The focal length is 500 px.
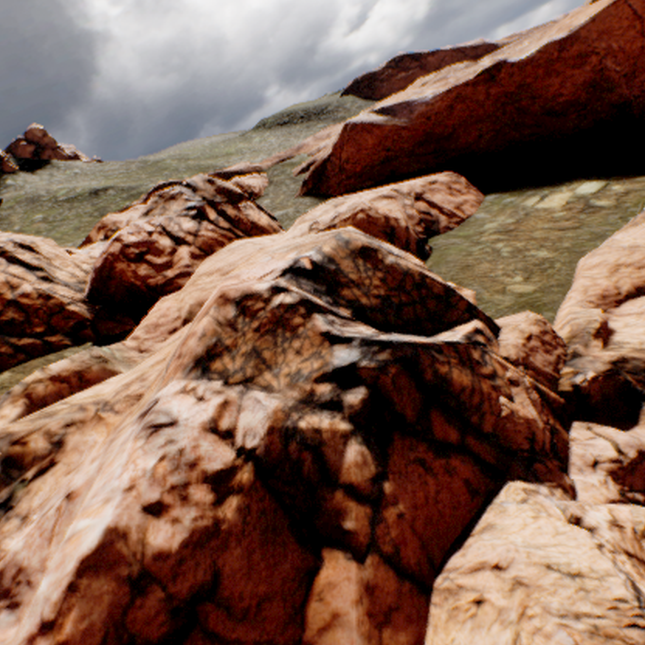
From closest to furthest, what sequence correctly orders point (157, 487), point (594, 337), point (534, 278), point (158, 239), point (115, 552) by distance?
point (115, 552)
point (157, 487)
point (594, 337)
point (534, 278)
point (158, 239)

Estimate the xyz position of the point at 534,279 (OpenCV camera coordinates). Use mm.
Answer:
(9166, -1820, 23714)

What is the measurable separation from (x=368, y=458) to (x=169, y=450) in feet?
12.6

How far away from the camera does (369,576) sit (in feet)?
28.3

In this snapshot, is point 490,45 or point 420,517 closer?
point 420,517

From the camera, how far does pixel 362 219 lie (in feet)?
87.4

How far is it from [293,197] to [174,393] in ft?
124

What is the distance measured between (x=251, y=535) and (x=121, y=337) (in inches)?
831

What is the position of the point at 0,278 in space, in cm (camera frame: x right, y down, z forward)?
(-1931, -267, 2749)

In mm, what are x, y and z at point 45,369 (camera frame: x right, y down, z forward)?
(-11630, 1978, 19312)

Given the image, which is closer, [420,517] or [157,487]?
[157,487]

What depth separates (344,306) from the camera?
13.5 meters

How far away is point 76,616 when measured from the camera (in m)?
6.76

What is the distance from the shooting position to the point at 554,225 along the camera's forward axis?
94.9 ft

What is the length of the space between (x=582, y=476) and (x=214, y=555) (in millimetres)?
9056

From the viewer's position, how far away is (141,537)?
25.3ft

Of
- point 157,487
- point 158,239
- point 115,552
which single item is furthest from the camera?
point 158,239

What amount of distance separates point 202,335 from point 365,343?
421 cm

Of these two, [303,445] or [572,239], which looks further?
[572,239]

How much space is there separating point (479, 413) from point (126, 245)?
2431cm

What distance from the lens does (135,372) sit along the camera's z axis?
689 inches

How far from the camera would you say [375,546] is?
29.3ft

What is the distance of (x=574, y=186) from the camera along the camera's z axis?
33228mm
